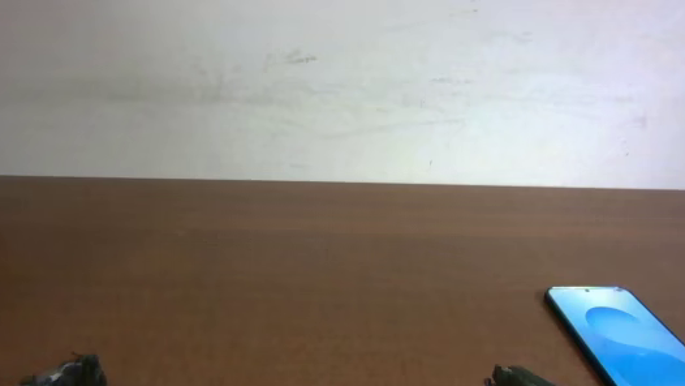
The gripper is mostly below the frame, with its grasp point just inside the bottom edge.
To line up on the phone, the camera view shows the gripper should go down.
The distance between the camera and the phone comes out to 12 inches.
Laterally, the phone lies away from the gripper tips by 10 inches to the right.
